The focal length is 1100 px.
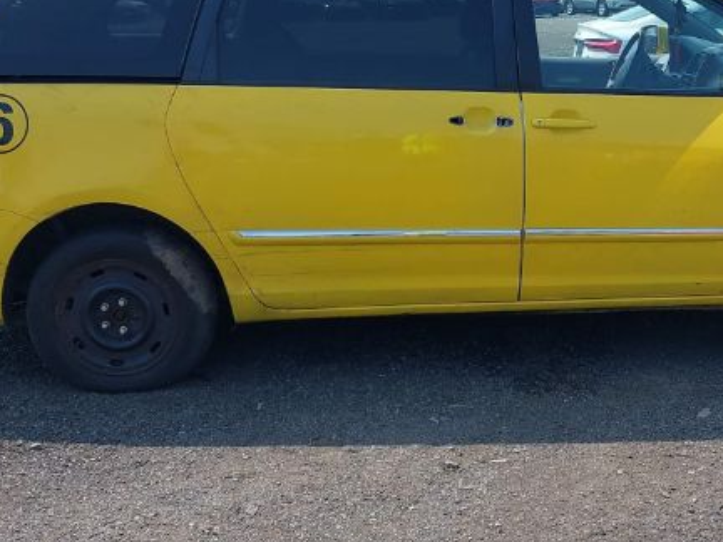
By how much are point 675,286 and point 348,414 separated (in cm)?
149

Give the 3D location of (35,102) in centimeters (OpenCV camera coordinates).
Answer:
(-133, -69, 459)

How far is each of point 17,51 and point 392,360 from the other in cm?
209

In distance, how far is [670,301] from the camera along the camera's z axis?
15.4 feet

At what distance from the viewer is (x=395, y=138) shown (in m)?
4.46

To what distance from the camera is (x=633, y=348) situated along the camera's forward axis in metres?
5.09

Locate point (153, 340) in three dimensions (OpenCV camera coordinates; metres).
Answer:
(-0.88, 0.29, 4.80)

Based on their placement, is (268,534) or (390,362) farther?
(390,362)

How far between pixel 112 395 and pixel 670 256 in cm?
245

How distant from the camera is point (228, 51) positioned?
458 centimetres

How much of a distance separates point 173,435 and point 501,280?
1469mm

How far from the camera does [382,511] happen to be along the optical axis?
12.4 feet

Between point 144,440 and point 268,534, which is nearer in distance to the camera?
point 268,534

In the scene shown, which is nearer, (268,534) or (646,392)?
(268,534)

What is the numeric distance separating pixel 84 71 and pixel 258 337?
156cm

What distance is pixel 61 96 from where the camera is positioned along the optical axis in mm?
4585

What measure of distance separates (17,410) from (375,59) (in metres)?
2.08

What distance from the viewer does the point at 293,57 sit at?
455 cm

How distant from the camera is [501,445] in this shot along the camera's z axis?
13.8ft

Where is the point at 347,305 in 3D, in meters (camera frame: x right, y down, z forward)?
(-0.06, 0.14, 4.74)

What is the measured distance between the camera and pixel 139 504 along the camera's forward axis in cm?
392
